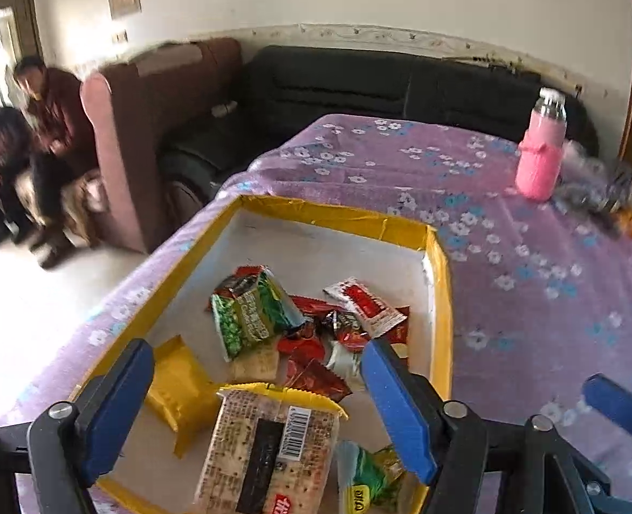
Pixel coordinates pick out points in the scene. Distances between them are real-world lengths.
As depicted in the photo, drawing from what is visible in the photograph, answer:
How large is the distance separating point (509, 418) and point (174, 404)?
0.251m

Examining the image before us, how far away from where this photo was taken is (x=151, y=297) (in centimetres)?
23.7

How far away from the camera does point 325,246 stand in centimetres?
35.6

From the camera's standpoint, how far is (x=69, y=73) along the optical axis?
113.2 centimetres

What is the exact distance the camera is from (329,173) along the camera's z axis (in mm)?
484

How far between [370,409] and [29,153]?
2.231 metres

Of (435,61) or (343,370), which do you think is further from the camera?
(435,61)

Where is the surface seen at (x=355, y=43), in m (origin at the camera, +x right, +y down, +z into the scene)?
(0.252, -1.109, 1.485)

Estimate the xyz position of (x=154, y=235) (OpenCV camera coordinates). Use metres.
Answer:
(-0.755, -0.102, 1.432)

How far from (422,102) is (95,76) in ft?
4.509

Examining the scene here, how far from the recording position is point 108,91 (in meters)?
0.921

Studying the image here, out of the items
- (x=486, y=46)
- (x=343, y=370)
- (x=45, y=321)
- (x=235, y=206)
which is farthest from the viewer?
(x=486, y=46)

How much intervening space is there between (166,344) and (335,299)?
15.1cm

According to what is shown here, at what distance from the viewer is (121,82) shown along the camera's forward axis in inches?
37.35

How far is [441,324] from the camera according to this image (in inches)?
10.00

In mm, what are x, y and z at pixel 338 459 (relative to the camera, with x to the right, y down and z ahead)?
(17, 113, 163)

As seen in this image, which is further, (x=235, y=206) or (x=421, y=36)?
(x=421, y=36)

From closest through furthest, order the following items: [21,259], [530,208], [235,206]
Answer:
[235,206]
[530,208]
[21,259]

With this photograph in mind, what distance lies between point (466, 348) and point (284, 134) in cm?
149.8

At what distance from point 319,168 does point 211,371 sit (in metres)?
0.352

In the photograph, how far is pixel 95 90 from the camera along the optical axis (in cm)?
92.8

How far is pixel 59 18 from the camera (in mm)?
1617

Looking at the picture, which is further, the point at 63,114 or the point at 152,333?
the point at 63,114
